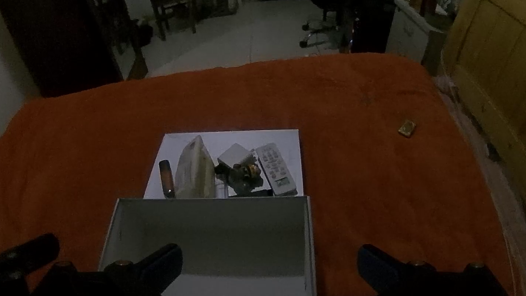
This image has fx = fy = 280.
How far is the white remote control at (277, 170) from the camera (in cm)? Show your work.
True span ≈ 5.2 cm
Edges: (266, 176), (287, 166)
Apparent span = √((287 − 266)² + (176 − 166)²) = 23 px
Depth = focal length × true span ÷ apparent span = 280 × 5.2 ÷ 23 = 63.3 cm
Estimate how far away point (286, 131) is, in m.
0.696
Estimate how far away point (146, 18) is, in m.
2.314
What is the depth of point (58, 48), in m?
1.083
